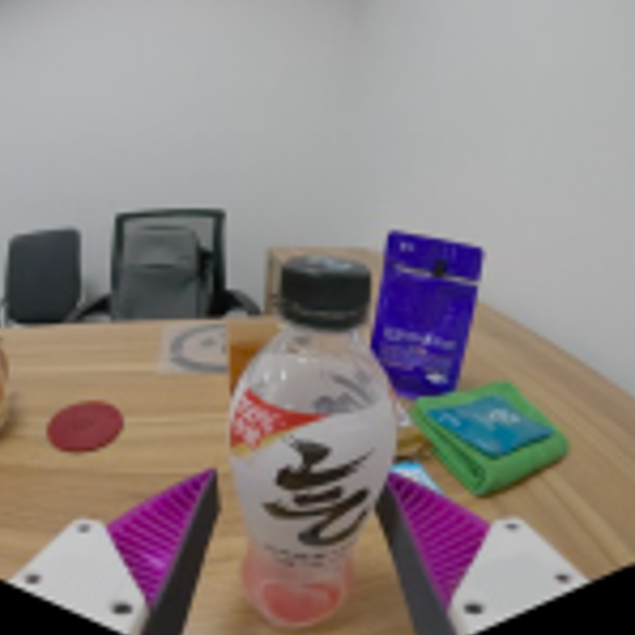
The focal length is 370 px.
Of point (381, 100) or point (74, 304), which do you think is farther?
point (381, 100)

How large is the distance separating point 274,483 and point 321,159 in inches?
68.26

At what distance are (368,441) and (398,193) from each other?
1.378m

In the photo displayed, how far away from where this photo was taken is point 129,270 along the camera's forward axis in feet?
3.599

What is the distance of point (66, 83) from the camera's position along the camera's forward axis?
114.4 cm

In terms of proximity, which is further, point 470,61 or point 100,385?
point 470,61

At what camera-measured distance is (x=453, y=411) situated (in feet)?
1.222

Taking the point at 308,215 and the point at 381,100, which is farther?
the point at 308,215

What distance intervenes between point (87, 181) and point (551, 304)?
5.827ft

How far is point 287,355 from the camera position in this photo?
119 mm

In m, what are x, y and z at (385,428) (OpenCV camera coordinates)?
(0.023, 0.037, 0.121)

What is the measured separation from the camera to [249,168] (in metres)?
1.571

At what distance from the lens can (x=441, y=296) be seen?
0.422 meters

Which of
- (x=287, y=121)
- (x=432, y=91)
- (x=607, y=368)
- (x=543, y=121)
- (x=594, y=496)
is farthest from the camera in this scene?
(x=287, y=121)

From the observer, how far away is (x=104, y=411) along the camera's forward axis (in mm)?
350

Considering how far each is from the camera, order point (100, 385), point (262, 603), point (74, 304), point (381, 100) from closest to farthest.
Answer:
point (262, 603)
point (100, 385)
point (74, 304)
point (381, 100)

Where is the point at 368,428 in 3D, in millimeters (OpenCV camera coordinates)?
(17, 35, 115)

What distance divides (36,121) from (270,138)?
115.7 cm

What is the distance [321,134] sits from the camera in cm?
161.3

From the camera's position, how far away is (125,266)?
1102mm

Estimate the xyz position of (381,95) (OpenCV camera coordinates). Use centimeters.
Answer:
(28.5, -95.7, 138.6)

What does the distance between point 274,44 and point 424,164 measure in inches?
38.06

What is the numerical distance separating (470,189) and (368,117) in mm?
795
